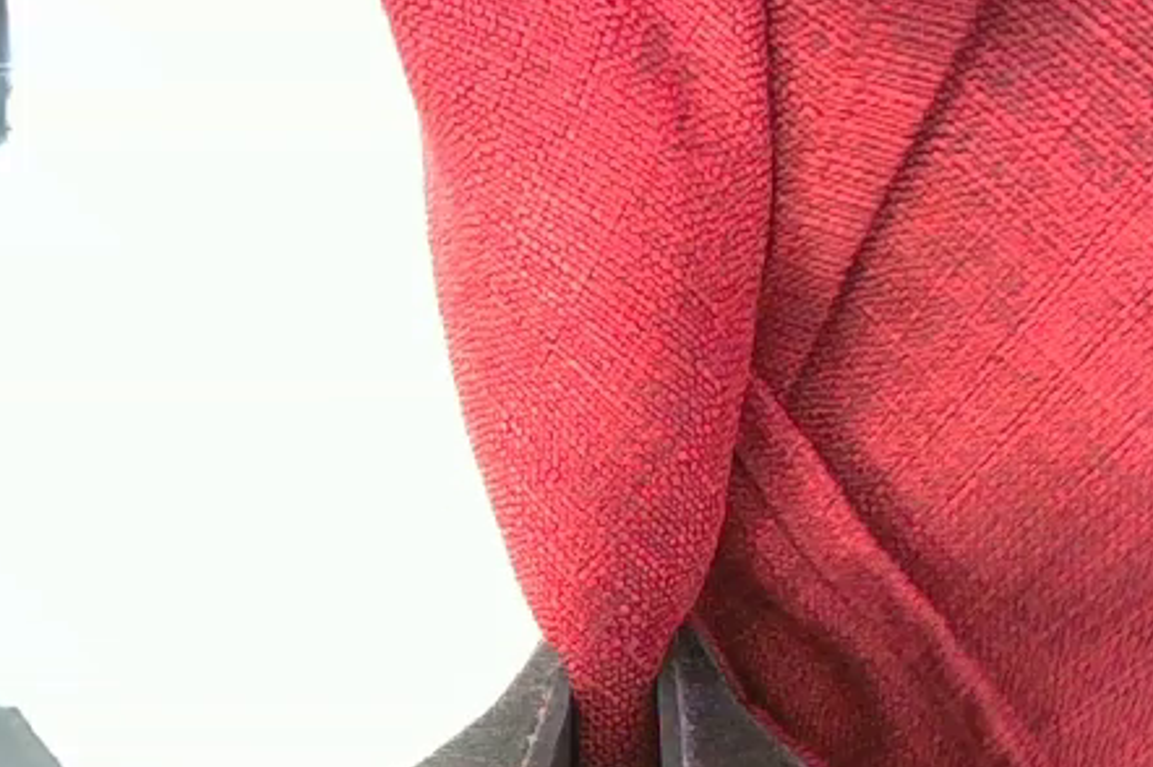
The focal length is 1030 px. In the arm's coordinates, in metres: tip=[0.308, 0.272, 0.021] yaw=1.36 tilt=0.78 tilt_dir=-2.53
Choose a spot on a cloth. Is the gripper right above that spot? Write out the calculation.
Cloth: at (966, 285)
Going straight down, the gripper lands at: (658, 627)
Gap right in the image ~ 0.044 m
Gap up in the image ~ 0.056 m
Image right, in the arm's axes = (cos(yaw), sin(yaw)) = (cos(1.36), sin(1.36)) = (0.209, 0.978)
Image up, in the arm's axes = (-sin(yaw), cos(yaw)) = (-0.978, 0.209)
Move = gap right * image right + gap up * image up = 0.044 * (0.209, 0.978) + 0.056 * (-0.978, 0.209) = (-0.046, 0.055) m
Goal = tip + move = (0.308, 0.272) + (-0.046, 0.055) = (0.262, 0.327) m
Length of the move = sqrt((-0.046)**2 + 0.055**2) = 0.072 m
Lined up (within 0.02 m)? 0.072 >= 0.02, so no
